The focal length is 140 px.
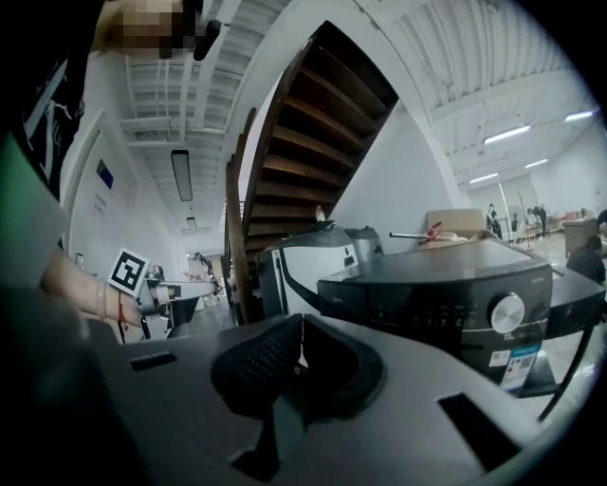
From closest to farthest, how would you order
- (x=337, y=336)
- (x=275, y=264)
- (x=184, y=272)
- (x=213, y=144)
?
1. (x=337, y=336)
2. (x=275, y=264)
3. (x=213, y=144)
4. (x=184, y=272)

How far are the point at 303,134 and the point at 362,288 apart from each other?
58.43 inches

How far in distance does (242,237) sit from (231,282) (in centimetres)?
72.1

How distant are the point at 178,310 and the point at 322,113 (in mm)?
1709

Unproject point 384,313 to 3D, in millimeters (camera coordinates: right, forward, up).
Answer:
(180, 280, -154)

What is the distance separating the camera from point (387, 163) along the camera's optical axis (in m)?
1.454

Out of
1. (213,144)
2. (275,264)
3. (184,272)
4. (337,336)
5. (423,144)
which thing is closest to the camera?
(337,336)

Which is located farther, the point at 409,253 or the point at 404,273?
the point at 409,253

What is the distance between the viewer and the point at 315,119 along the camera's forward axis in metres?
1.046

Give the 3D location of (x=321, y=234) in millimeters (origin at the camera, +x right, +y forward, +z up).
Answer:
(98, 801, 59)

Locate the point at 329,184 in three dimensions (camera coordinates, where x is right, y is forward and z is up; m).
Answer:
(0.328, 1.784, 0.803)

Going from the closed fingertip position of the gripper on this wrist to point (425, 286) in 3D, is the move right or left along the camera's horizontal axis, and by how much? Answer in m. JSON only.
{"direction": "right", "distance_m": 0.232}

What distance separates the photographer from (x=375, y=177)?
159.7 cm

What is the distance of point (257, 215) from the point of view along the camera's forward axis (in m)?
1.530

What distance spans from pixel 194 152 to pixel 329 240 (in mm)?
2236

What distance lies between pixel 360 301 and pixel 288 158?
4.757ft

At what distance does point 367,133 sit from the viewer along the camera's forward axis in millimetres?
1451

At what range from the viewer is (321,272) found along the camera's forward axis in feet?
2.411

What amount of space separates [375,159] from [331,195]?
0.760m

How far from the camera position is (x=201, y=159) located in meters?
1.694

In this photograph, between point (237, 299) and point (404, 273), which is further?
point (237, 299)

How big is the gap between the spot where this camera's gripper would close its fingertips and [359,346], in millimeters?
56

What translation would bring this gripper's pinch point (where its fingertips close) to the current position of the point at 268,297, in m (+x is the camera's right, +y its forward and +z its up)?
(-0.251, 0.867, -0.322)

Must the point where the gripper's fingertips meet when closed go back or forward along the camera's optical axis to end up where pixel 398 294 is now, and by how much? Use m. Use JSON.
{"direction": "forward", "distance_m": 0.148}

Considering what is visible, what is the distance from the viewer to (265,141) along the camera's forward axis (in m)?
1.018

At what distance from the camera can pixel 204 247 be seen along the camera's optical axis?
3.918m

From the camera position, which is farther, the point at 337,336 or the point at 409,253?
the point at 409,253
